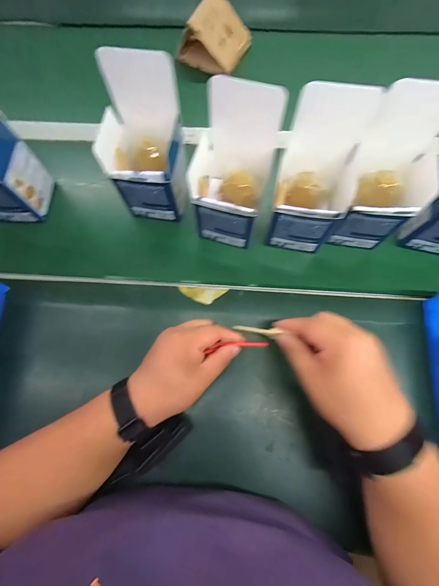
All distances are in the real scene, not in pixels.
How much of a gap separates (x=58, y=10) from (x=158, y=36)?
0.391 metres

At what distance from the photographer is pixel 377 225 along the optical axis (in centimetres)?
34.6

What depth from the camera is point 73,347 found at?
42.0cm

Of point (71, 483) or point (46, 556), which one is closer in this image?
point (46, 556)

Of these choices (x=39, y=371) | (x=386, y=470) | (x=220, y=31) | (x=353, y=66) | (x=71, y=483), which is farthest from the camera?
(x=353, y=66)

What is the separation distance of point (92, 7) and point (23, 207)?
3.059ft

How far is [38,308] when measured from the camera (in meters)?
0.415

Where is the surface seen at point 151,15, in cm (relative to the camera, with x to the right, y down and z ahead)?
(-24.9, -102.4, 98.1)

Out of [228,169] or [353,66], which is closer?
[228,169]

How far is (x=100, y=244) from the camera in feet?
1.912

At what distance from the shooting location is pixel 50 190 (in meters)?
0.442

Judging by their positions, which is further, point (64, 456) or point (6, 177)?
point (6, 177)

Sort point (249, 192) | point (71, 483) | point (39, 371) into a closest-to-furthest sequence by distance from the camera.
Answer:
point (71, 483) < point (249, 192) < point (39, 371)

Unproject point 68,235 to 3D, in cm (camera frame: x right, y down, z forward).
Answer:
(-29.9, -11.4, 52.8)

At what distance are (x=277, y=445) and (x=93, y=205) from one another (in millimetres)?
531

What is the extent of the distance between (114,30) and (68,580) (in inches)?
54.53

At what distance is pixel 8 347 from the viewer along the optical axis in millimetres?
396

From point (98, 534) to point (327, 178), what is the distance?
0.440m

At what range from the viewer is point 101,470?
0.275 metres

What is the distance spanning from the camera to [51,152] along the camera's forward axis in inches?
16.97

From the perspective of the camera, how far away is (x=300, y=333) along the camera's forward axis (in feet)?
0.914

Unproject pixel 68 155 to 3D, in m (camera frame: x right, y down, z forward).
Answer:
(-0.262, -0.238, 0.461)

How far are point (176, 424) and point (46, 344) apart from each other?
0.821ft
